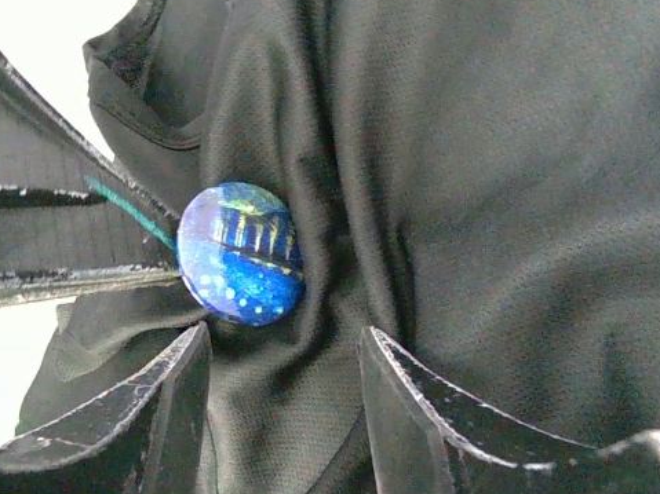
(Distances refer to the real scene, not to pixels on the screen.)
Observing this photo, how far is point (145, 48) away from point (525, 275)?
19.6 centimetres

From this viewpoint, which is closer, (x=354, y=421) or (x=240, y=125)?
(x=354, y=421)

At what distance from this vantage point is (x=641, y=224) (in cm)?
11.6

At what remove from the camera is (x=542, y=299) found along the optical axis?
12.7cm

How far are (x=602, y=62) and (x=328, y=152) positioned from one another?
0.255 feet

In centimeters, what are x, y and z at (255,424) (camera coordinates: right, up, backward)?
(-2.4, -5.7, -17.0)

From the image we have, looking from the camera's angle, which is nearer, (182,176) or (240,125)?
(240,125)

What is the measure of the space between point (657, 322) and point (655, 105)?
4.5 centimetres

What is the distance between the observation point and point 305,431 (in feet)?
0.528

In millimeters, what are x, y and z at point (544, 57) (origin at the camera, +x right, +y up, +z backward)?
(52, 46, -136)

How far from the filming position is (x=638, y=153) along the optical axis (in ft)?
0.388

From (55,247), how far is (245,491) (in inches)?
3.80

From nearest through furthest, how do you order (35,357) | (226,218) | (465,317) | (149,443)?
(149,443) < (465,317) < (226,218) < (35,357)

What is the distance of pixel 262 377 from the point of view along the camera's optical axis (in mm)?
169

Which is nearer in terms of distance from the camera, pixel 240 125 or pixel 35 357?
pixel 240 125

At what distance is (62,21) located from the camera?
0.961ft

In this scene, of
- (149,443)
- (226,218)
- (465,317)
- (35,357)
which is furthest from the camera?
(35,357)

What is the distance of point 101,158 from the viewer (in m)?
0.150

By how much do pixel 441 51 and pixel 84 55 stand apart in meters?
0.179

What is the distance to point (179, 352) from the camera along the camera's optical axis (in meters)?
0.121

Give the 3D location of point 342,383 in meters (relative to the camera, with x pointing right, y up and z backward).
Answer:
(0.003, -0.040, -0.157)

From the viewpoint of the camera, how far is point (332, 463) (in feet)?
0.504

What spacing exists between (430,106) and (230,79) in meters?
0.067
